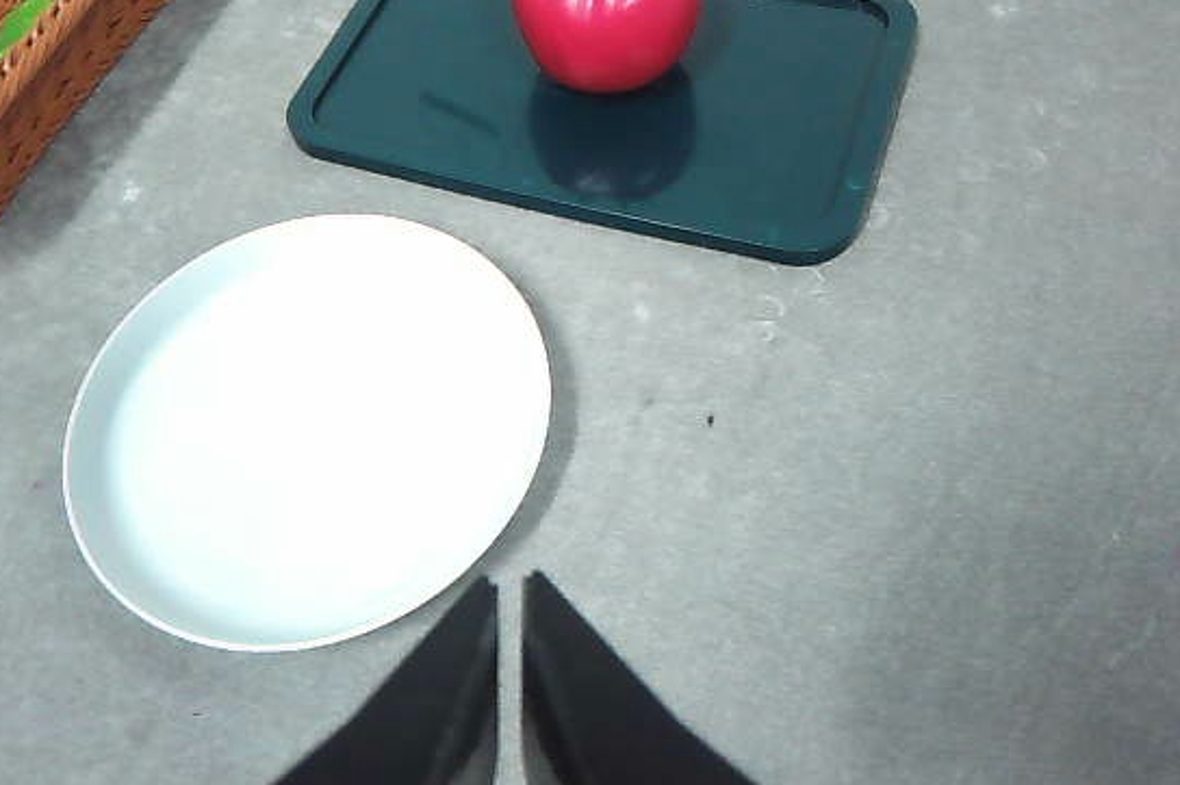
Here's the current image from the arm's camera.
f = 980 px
**In this wrist photo, which way must the plate seen at x=306, y=434 be shifted sideways to sit at the horizontal centre?**
Right

**Estimate the width of the plate seen at x=306, y=434: is it below 6 in? (Y/N)**
N

**So if the plate seen at x=306, y=434 were to go to where the tray seen at x=751, y=152 is, what's that move in the camera's left/right, up/down and forward/back?**
7.2 in right, then 4.7 in up, then 1.7 in forward

